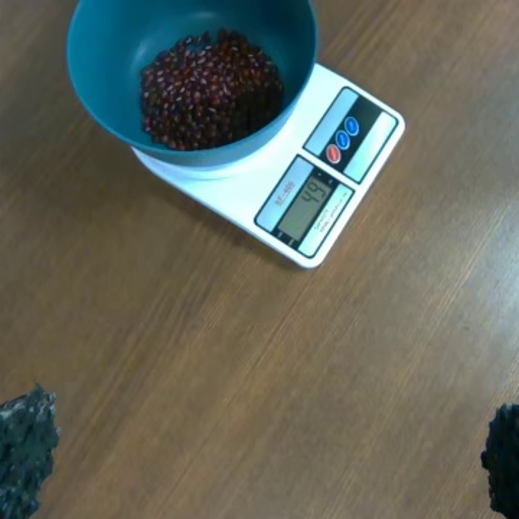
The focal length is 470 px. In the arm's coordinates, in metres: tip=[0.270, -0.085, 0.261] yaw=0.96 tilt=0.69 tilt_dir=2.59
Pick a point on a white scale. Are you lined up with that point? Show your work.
White scale: at (289, 192)
Going straight down, the gripper lands at: (296, 386)
Offset right in the image ≈ -0.006 m
Offset up in the image ≈ 0.150 m
Image right, in the arm's axes = (cos(yaw), sin(yaw)) = (cos(0.96), sin(0.96)) = (0.574, 0.819)
Image up, in the arm's axes = (-sin(yaw), cos(yaw)) = (-0.819, 0.574)
Move = offset right * image right + offset up * image up = -0.006 * (0.574, 0.819) + 0.150 * (-0.819, 0.574) = (-0.126, 0.081) m
New position = tip + move = (0.270, -0.085) + (-0.126, 0.081) = (0.144, -0.004) m
Length of the move = sqrt((-0.126)^2 + 0.081^2) = 0.150 m
Lined up (within 0.02 m)? 0.150 >= 0.02, so no
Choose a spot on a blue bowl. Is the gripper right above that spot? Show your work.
Blue bowl: at (123, 29)
Going straight down, the gripper lands at: (296, 386)
Offset right in the image ≈ -0.130 m
Offset up in the image ≈ 0.262 m
Image right, in the arm's axes = (cos(yaw), sin(yaw)) = (cos(0.96), sin(0.96)) = (0.574, 0.819)
Image up, in the arm's axes = (-sin(yaw), cos(yaw)) = (-0.819, 0.574)
Move = offset right * image right + offset up * image up = -0.130 * (0.574, 0.819) + 0.262 * (-0.819, 0.574) = (-0.289, 0.044) m
New position = tip + move = (0.270, -0.085) + (-0.289, 0.044) = (-0.019, -0.041) m
Length of the move = sqrt((-0.289)^2 + 0.044^2) = 0.292 m
Lined up (within 0.02 m)? 0.292 >= 0.02, so no
